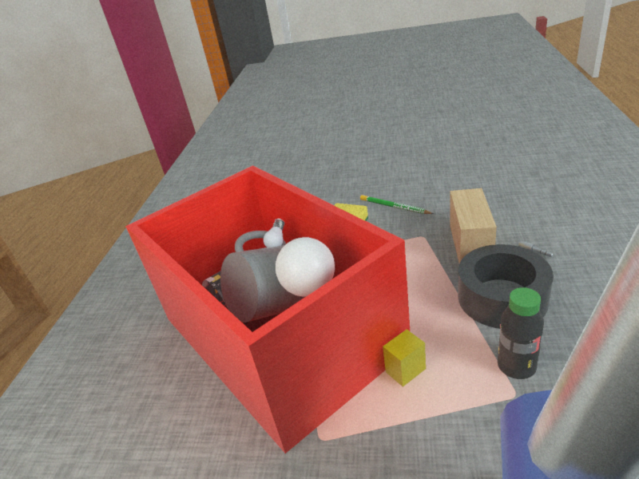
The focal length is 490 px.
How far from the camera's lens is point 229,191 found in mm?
700

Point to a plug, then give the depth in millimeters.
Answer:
(534, 248), 722 millimeters

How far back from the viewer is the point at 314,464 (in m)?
0.510

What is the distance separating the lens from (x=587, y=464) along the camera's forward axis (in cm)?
28.5

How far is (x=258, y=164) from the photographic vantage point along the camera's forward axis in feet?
3.665

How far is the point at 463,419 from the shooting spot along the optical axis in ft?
1.724

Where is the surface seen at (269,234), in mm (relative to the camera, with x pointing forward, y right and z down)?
(631, -65, -7)

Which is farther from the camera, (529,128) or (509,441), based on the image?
(529,128)

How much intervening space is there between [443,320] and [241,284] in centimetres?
27.1

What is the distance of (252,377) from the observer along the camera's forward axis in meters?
0.474

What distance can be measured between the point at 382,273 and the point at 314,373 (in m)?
0.125

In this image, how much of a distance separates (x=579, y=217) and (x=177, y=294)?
2.055 feet

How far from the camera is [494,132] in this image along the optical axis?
1.069 meters

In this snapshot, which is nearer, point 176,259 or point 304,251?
point 304,251

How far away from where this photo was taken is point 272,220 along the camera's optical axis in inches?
28.85

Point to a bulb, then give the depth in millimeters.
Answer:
[275,235], 630 millimeters

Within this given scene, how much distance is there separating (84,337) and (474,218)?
60.0 cm

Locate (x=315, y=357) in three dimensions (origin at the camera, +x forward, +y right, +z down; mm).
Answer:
(495, -4, 119)

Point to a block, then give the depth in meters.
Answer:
[470, 221], 0.699 meters

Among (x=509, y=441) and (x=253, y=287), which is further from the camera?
(x=253, y=287)
